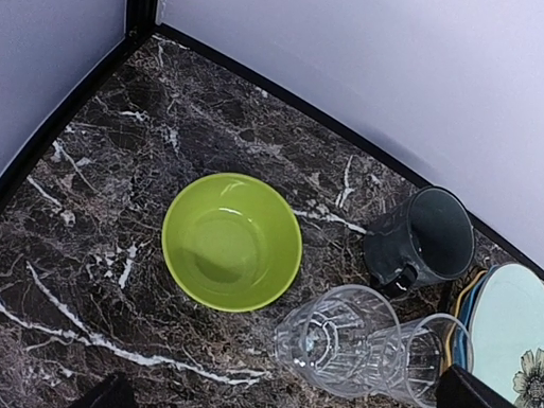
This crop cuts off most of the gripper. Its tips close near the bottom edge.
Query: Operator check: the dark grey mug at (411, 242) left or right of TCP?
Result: My answer: right.
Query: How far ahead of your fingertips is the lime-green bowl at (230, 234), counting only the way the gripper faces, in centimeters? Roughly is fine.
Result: 22cm in the pointing direction.
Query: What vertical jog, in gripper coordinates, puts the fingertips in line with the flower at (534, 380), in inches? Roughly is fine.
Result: The TCP, moving up or down in the tool frame to center on the flower at (534, 380), needs to go 10in down.
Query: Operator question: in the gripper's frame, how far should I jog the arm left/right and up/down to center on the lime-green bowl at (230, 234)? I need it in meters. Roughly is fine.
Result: The alignment correction needed for the lime-green bowl at (230, 234) in gripper coordinates is 0.05m to the left and 0.07m down.
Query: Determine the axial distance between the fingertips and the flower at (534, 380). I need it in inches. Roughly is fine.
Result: Approx. 6in.
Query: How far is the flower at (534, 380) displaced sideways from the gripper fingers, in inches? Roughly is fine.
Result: 12in to the right, roughly.
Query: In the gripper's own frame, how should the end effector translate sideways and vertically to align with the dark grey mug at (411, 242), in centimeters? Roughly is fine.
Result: In the gripper frame, pointing the fingers straight at the dark grey mug at (411, 242) calls for a shift of 11cm to the right and 6cm down.
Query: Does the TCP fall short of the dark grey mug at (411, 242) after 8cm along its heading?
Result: yes
